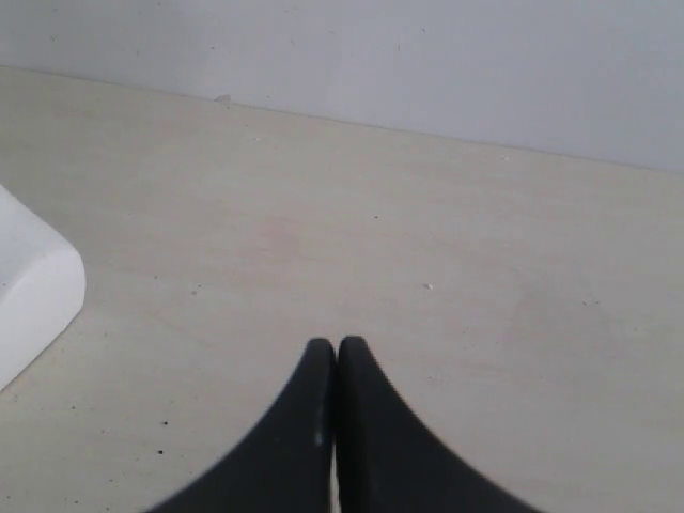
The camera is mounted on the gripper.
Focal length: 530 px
Q1. Give me the range from the camera to the surface at (340, 386). Answer in meters. No need to be exact. Leave out the unit.
A1. 0.09

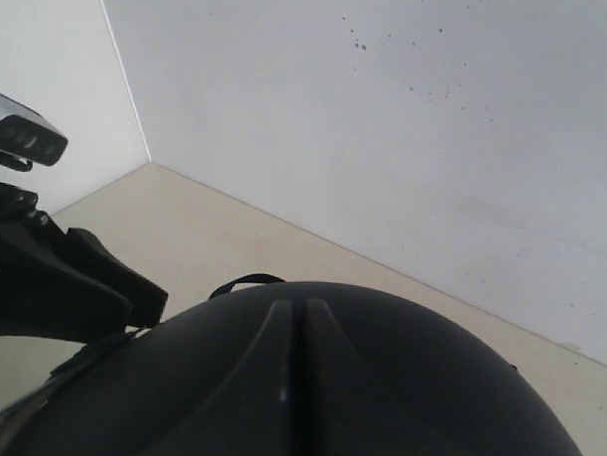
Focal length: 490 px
Q2. Give me the range from the camera to the surface at (476, 220). Answer in meters. No need to be exact. Leave out the unit.
A2. 0.57

